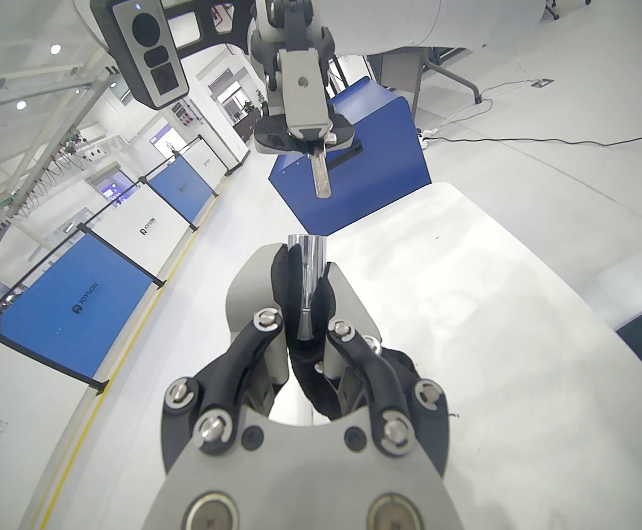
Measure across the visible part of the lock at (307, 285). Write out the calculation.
Real span ≈ 5.0 cm
Endpoints: (307, 234), (307, 340)
Span in the image = 340 − 234 = 106 px
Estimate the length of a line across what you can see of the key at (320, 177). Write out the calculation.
Real span ≈ 2.7 cm
Endpoints: (316, 148), (323, 198)
Span in the image = √((323 − 316)² + (198 − 148)²) = 50 px
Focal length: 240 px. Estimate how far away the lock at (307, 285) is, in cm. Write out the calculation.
Distance = focal length × real span ÷ span in the image = 240 × 5.0 ÷ 106 = 11.3 cm
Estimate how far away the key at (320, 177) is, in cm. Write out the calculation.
Distance = focal length × real span ÷ span in the image = 240 × 2.7 ÷ 50 = 13.0 cm
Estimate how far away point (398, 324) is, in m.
0.411
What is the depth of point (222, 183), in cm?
583.1
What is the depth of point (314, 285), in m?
0.112
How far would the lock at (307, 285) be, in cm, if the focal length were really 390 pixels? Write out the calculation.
Distance = focal length × real span ÷ span in the image = 390 × 5.0 ÷ 106 = 18.4 cm
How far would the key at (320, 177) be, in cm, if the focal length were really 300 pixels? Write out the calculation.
Distance = focal length × real span ÷ span in the image = 300 × 2.7 ÷ 50 = 16.2 cm
